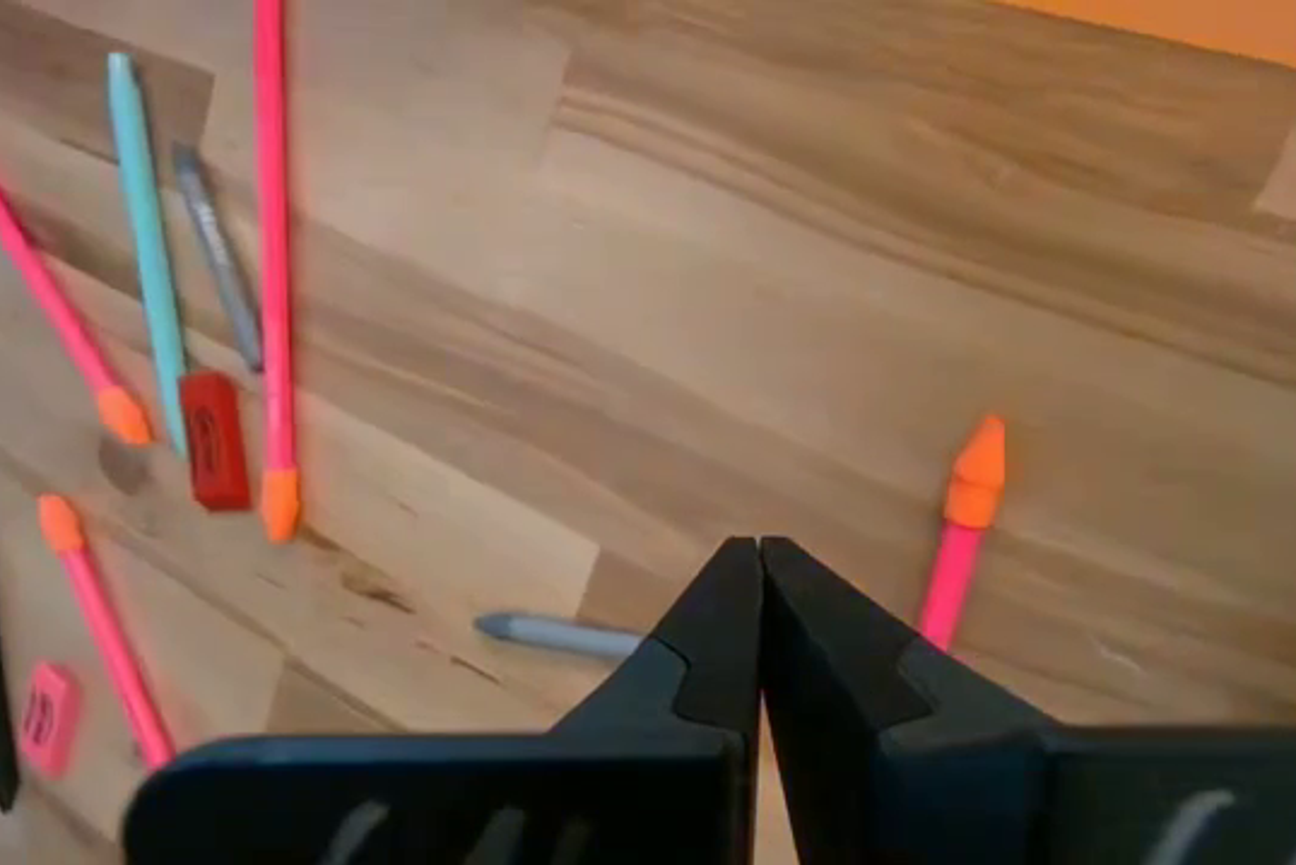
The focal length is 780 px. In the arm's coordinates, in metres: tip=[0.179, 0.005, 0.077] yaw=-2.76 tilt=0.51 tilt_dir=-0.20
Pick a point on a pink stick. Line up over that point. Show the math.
Pink stick: pixel (962, 540)
Going straight down, the gripper lands at: (892, 480)
Gap right in the picture ≈ 0.017 m
Gap up in the picture ≈ -0.013 m
Picture right, in the arm's axes = (cos(yaw), sin(yaw)) = (cos(-2.76), sin(-2.76)) = (-0.928, -0.372)
Picture up, in the arm's axes = (-sin(yaw), cos(yaw)) = (0.372, -0.928)
Move = gap right × picture right + gap up × picture up = 0.017 × (-0.928, -0.372) + (-0.013) × (0.372, -0.928) = (-0.021, 0.006) m
New position = tip + move = (0.179, 0.005) + (-0.021, 0.006) = (0.158, 0.011) m
Length of the move = √((-0.021)² + 0.006²) = 0.022 m
Lined up before the move (within 0.02 m)? 0.022 ≥ 0.02, so no
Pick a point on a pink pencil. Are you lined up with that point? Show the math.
Pink pencil: pixel (124, 413)
Going straight down, the gripper lands at: (892, 480)
Gap right in the picture ≈ -0.279 m
Gap up in the picture ≈ 0.010 m
Picture right, in the arm's axes = (cos(yaw), sin(yaw)) = (cos(-2.76), sin(-2.76)) = (-0.928, -0.372)
Picture up, in the arm's axes = (-sin(yaw), cos(yaw)) = (0.372, -0.928)
Move = gap right × picture right + gap up × picture up = -0.279 × (-0.928, -0.372) + 0.010 × (0.372, -0.928) = (0.263, 0.095) m
New position = tip + move = (0.179, 0.005) + (0.263, 0.095) = (0.442, 0.100) m
Length of the move = √(0.263² + 0.095²) = 0.280 m
Lined up (within 0.02 m)? 0.280 ≥ 0.02, so no
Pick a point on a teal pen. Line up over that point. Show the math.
Teal pen: pixel (128, 116)
Going straight down, the gripper lands at: (892, 480)
Gap right in the picture ≈ -0.268 m
Gap up in the picture ≈ 0.115 m
Picture right, in the arm's axes = (cos(yaw), sin(yaw)) = (cos(-2.76), sin(-2.76)) = (-0.928, -0.372)
Picture up, in the arm's axes = (-sin(yaw), cos(yaw)) = (0.372, -0.928)
Move = gap right × picture right + gap up × picture up = -0.268 × (-0.928, -0.372) + 0.115 × (0.372, -0.928) = (0.291, -0.007) m
New position = tip + move = (0.179, 0.005) + (0.291, -0.007) = (0.470, -0.002) m
Length of the move = √(0.291² + (-0.007)²) = 0.291 m
Lined up before the move (within 0.02 m)? 0.291 ≥ 0.02, so no
